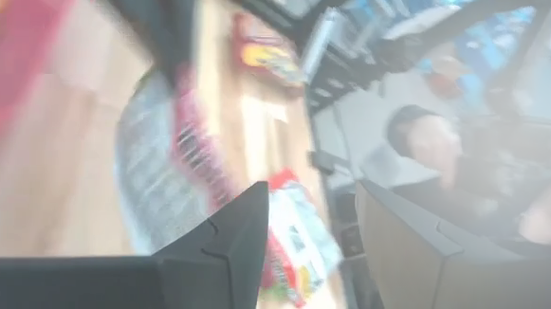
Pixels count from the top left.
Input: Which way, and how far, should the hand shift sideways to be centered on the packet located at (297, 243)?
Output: Left: 0.2 centimetres.
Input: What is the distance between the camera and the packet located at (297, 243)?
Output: Roughly 33.4 centimetres.
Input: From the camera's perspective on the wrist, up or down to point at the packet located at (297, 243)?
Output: Down.
